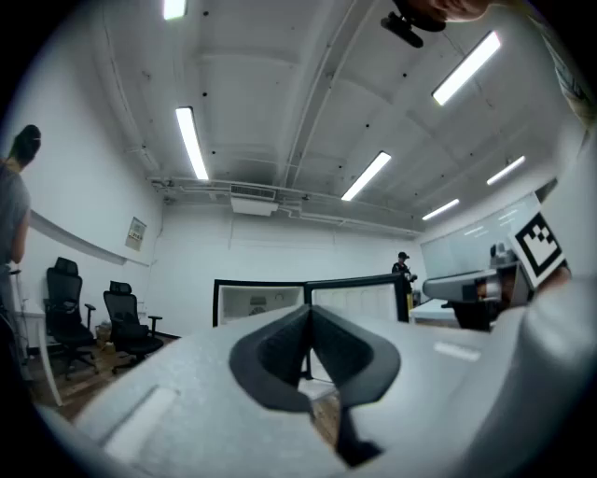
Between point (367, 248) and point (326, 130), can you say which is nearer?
point (326, 130)

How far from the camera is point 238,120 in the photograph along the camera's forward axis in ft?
5.643

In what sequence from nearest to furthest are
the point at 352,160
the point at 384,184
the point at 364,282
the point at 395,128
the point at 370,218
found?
the point at 364,282, the point at 395,128, the point at 352,160, the point at 384,184, the point at 370,218

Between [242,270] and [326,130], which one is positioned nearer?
[326,130]

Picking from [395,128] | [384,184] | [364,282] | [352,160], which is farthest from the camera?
[384,184]

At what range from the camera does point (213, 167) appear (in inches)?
98.74

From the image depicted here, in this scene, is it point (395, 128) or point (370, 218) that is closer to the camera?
point (395, 128)

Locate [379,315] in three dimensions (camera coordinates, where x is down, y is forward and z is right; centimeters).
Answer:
(28.9, 45.1, 29.0)

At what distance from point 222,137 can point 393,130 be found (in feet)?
10.162

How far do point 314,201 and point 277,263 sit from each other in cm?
181.5

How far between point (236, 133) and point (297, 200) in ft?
6.071

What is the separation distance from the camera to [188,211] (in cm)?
290.3

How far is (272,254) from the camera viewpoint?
10.435 feet

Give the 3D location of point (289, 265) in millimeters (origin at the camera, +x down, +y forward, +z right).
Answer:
(638, 3210, -281)

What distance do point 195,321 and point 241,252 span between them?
1.810m

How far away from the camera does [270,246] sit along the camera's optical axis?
3221 millimetres

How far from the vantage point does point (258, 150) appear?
7.575 ft

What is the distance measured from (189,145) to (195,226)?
204.1 centimetres

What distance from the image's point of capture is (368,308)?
1.579 ft

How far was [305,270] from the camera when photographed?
3.282 meters

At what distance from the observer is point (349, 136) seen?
7.290ft

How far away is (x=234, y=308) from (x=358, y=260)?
3680 mm

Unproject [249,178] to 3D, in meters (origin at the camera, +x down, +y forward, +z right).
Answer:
(-1.357, 2.964, -1.192)
